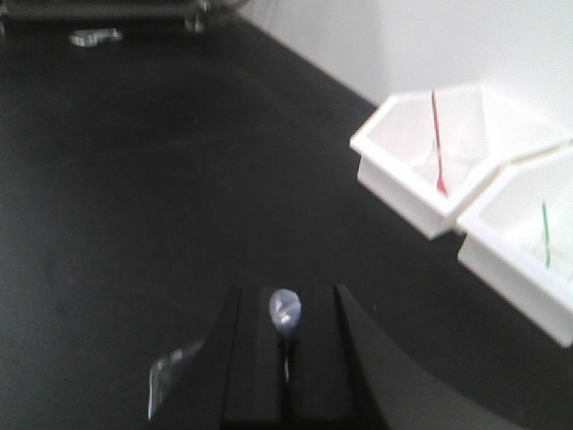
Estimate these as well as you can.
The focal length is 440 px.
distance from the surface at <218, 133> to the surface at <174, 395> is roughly 61.4 cm
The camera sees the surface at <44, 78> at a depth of 67.2 cm.
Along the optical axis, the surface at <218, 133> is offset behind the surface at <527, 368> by 24.5 cm.
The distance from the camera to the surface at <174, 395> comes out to 7.3 cm.
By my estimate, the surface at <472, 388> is 39.2 cm from the camera.
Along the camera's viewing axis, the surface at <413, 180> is 51.3 cm out.
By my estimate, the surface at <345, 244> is 51.8 cm from the camera.
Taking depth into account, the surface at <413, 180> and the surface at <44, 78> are 56.1 cm apart.
